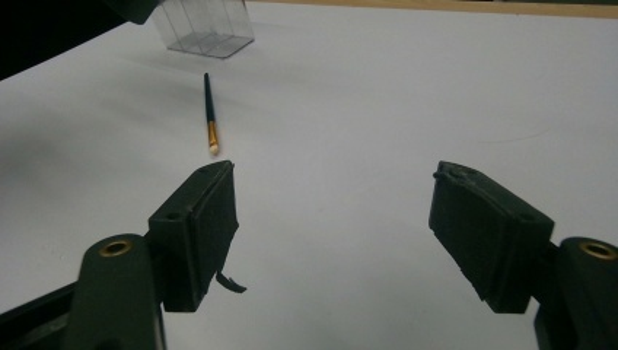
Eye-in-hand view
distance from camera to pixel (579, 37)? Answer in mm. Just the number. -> 290
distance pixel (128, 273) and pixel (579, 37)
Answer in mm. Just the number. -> 393
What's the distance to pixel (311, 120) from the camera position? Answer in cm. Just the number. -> 26.8
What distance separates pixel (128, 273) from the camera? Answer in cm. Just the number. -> 5.9
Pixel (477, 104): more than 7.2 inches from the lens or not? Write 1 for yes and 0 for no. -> 1
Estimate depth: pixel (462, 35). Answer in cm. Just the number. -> 33.0
